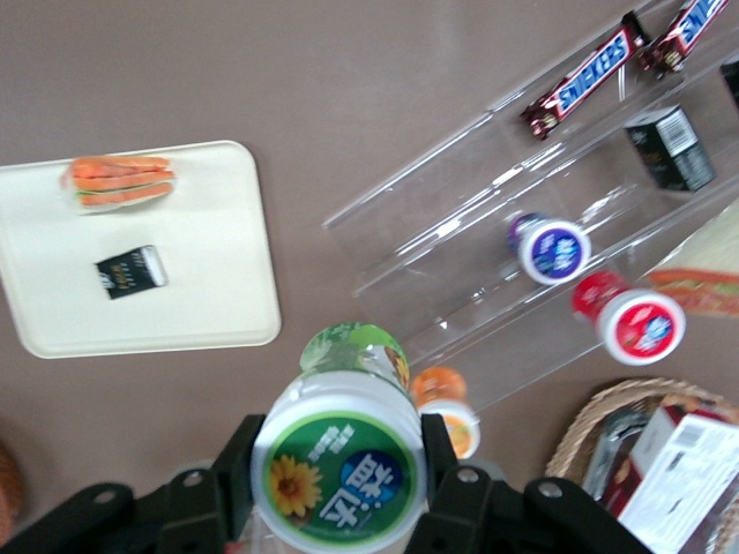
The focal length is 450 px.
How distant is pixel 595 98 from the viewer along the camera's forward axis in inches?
19.56

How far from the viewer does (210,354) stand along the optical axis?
0.62 m

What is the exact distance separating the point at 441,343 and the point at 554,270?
0.23 metres

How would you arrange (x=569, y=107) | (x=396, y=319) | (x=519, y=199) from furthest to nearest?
(x=396, y=319) > (x=519, y=199) > (x=569, y=107)

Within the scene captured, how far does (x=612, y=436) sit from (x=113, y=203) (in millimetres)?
640

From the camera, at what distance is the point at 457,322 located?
1.890 feet

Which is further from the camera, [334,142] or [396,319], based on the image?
[396,319]

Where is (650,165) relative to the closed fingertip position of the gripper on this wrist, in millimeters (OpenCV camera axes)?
(269, -159, 260)

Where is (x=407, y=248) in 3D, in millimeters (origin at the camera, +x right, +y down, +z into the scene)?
(41, -36, 559)

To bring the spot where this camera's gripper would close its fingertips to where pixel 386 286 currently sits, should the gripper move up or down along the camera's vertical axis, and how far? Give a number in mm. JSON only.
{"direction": "up", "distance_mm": 42}

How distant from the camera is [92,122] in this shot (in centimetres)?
55.3

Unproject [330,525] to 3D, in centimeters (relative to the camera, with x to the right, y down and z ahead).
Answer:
(-1.3, 7.4, 13.1)

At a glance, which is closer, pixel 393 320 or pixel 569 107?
pixel 569 107

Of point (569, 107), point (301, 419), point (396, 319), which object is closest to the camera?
point (301, 419)

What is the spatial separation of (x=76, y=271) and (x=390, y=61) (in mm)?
497

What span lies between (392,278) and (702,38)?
427 mm

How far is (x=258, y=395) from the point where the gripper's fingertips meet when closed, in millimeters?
509

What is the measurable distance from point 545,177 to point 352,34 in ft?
0.91

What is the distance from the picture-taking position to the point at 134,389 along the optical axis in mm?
641

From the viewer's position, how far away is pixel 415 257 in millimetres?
561

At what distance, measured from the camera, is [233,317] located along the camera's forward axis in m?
0.60

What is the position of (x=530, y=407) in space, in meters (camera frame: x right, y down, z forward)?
(0.210, 0.176, 0.597)

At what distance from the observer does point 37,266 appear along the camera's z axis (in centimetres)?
60.5

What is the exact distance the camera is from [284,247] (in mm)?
573

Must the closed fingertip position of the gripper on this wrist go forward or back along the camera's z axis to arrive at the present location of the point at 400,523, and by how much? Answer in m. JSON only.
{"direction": "back", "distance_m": 0.025}

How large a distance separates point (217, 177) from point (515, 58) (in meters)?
0.38

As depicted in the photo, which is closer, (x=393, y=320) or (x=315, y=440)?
(x=315, y=440)
